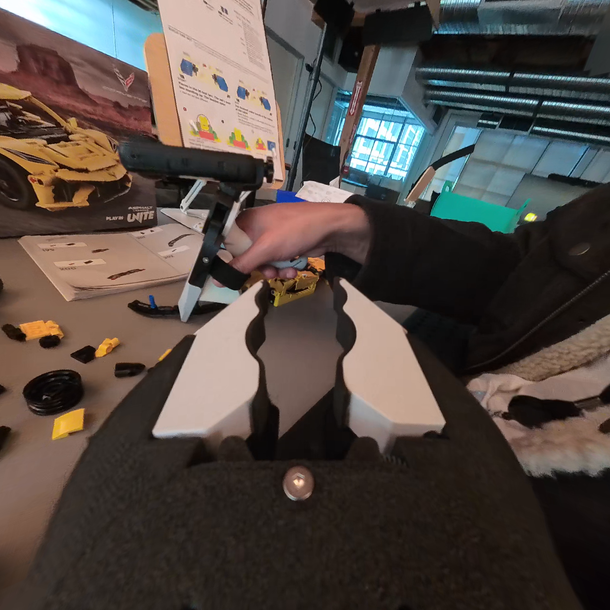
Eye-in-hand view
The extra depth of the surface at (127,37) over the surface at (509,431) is 265.2 centimetres.
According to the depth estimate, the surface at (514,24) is 255.5 centimetres from the camera.
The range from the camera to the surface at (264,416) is 7.8 centimetres.
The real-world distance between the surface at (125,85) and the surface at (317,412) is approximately 57.7 centimetres.
